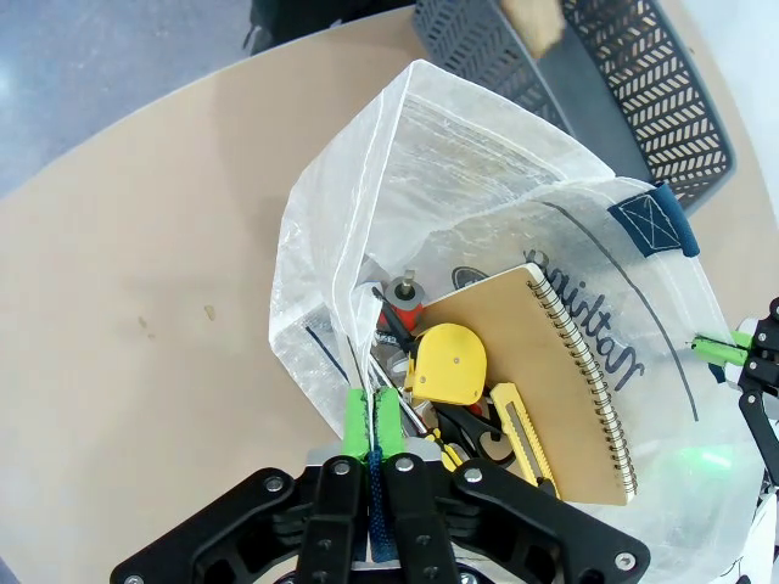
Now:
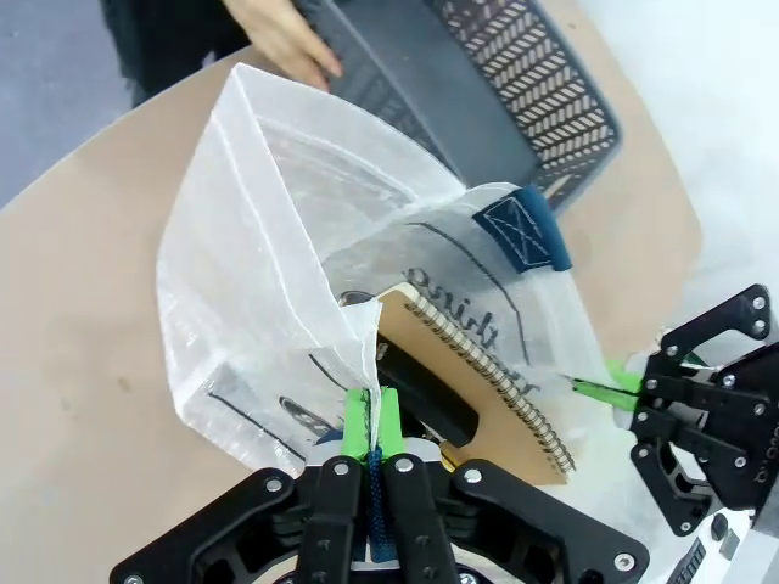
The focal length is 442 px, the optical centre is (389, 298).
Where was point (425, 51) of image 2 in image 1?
[556, 51]
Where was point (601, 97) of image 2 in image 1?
[719, 123]
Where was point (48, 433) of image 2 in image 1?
[123, 348]
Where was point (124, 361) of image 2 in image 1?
[220, 292]
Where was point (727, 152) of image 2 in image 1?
out of view
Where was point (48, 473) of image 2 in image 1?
[113, 388]
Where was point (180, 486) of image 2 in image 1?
[248, 425]
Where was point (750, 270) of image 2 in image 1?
out of view
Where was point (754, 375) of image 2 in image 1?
out of view
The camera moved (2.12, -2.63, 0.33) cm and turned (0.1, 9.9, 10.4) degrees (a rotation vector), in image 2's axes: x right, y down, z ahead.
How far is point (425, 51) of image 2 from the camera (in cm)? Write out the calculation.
Same point in image 1: (556, 51)
Lens distortion: too large to triangulate
Estimated depth ≈ 44.4 cm
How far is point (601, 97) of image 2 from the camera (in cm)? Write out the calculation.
Same point in image 1: (719, 123)
Lens distortion: too large to triangulate
Estimated depth ≈ 36.9 cm
